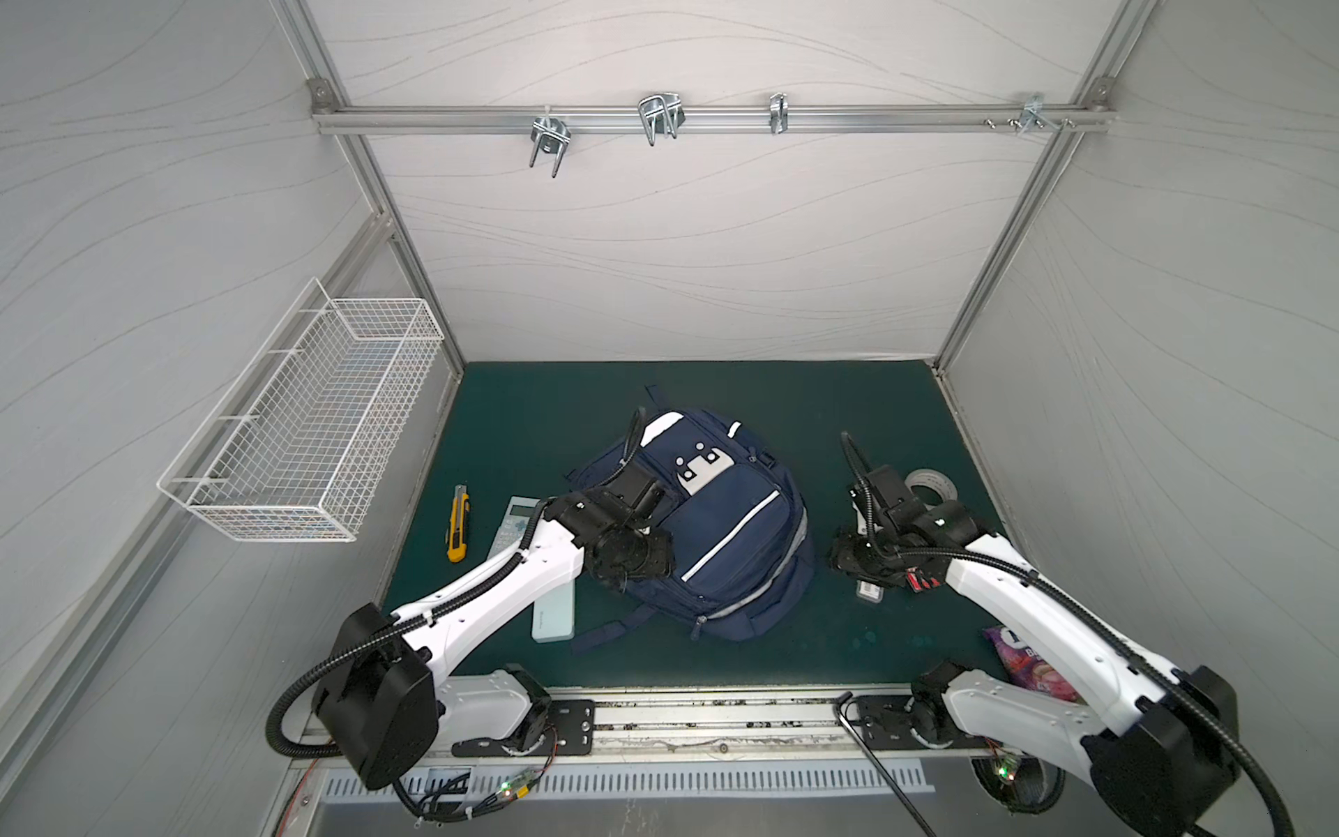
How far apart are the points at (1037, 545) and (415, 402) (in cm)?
112.3
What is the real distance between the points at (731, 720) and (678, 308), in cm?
80.3
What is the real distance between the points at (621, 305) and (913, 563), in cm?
79.2
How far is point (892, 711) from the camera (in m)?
0.761
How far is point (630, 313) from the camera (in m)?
1.159
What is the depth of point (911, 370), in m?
1.262
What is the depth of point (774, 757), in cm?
73.2
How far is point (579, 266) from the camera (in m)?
1.062
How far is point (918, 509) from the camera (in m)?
0.626
